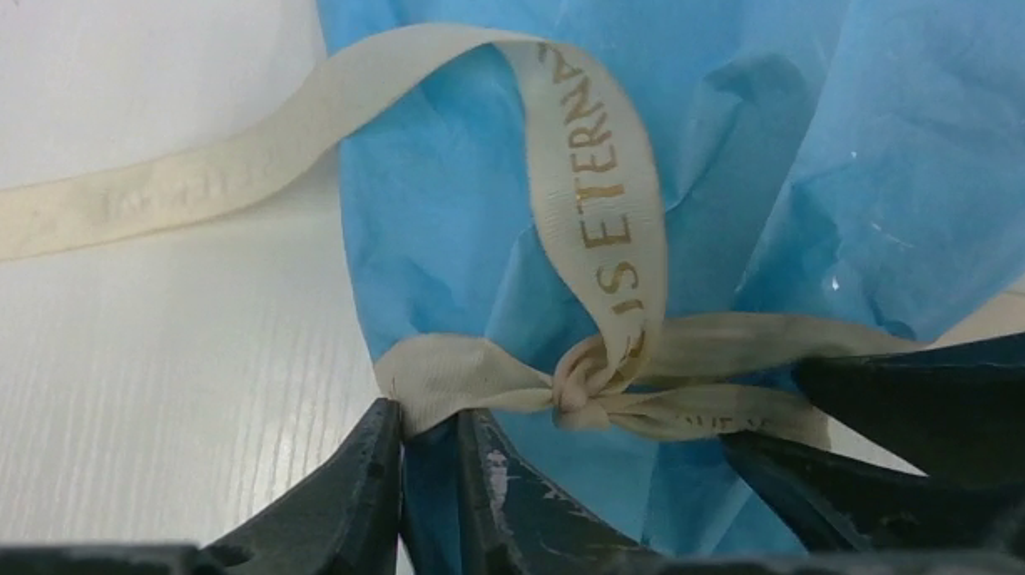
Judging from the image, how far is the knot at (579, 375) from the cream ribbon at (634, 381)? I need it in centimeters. Somewhere around 2.2 cm.
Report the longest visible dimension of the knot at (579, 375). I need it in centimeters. close to 1.8 cm
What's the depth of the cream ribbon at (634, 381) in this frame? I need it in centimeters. That's 16.8 cm.
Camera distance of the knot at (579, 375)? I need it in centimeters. The camera is 15.2 cm from the knot at (579, 375).
